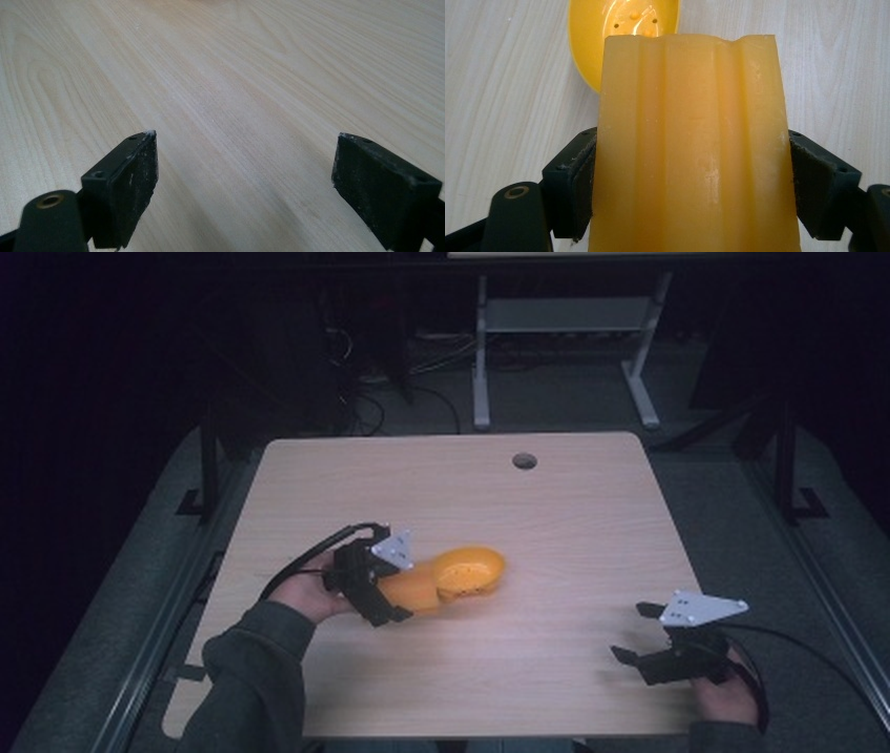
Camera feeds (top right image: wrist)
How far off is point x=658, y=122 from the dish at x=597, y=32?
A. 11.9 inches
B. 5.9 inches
B
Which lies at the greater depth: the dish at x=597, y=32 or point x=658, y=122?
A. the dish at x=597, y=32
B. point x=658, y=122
A
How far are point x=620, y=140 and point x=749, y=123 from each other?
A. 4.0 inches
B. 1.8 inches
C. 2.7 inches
B
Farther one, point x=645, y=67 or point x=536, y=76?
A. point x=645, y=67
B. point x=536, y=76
B
